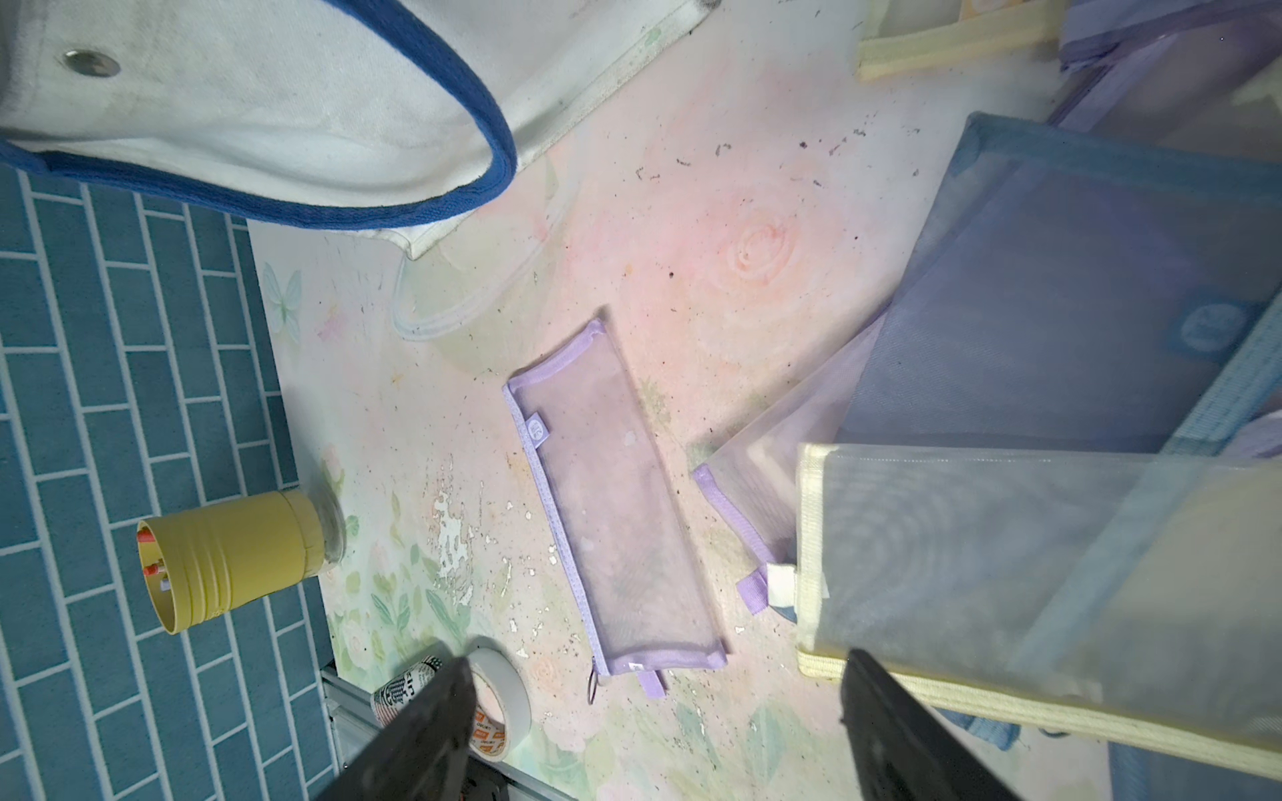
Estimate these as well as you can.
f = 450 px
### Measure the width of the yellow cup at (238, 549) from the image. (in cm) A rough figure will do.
Approximately 11 cm.

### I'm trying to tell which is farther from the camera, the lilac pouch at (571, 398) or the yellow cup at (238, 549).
The yellow cup.

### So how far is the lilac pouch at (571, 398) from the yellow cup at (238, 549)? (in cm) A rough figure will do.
Approximately 43 cm.

